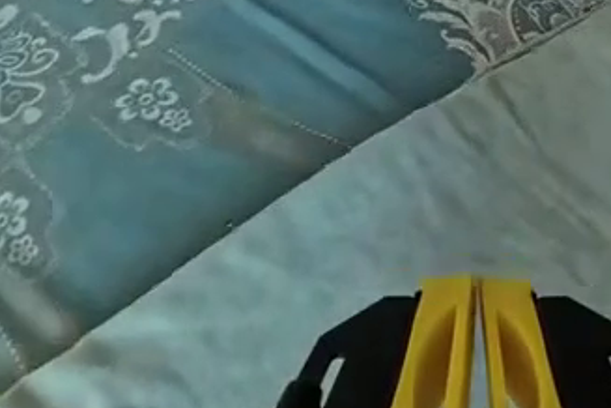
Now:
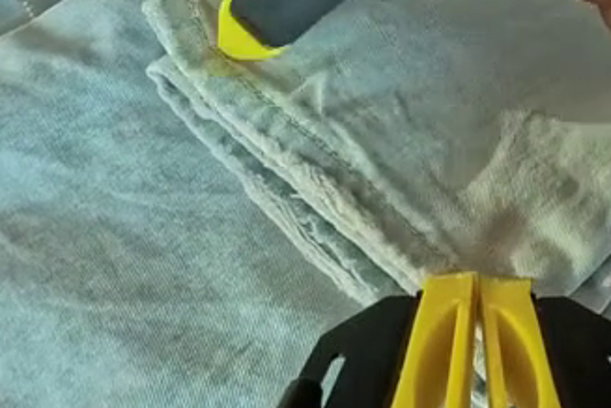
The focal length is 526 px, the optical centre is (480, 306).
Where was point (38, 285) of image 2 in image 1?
out of view
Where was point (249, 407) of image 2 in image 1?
out of view
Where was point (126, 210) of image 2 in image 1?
out of view
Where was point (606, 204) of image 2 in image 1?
out of view
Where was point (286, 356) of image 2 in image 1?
out of view
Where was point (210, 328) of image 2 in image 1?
out of view
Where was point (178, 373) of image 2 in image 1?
out of view
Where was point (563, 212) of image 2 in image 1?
out of view
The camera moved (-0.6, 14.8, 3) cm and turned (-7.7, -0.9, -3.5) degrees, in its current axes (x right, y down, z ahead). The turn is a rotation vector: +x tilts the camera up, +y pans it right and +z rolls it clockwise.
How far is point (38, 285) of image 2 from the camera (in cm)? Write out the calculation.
Match in image 1: out of view, so can't triangulate
Depth by eye ≈ 18.5 cm
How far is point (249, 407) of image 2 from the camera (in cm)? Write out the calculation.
Match in image 1: out of view, so can't triangulate
Depth by eye ≈ 20.3 cm
